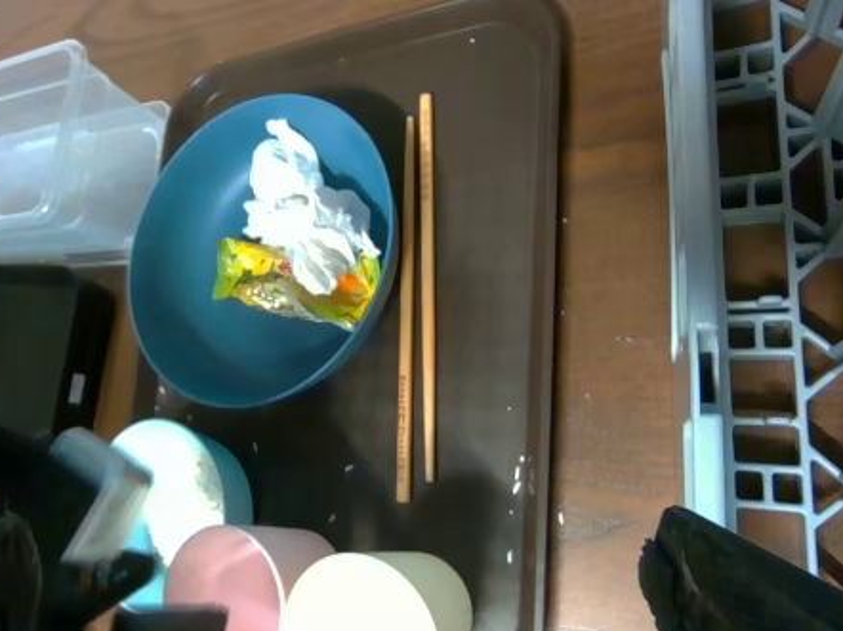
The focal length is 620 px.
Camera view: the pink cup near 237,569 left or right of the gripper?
left
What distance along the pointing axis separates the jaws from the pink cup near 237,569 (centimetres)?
about 16.7 centimetres
